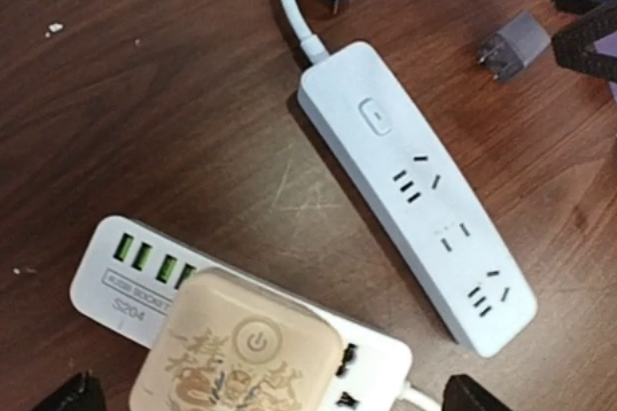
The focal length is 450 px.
**Suppose the white power strip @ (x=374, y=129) was the goal and the gripper had been traveling to the right as the camera sees it. Has it overshot or stopped short?**
Stopped short

**Suppose the beige cube plug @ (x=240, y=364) stays put and the white power strip gets nudged toward it. Seen from the camera, does the white power strip slide left or right?**
Left

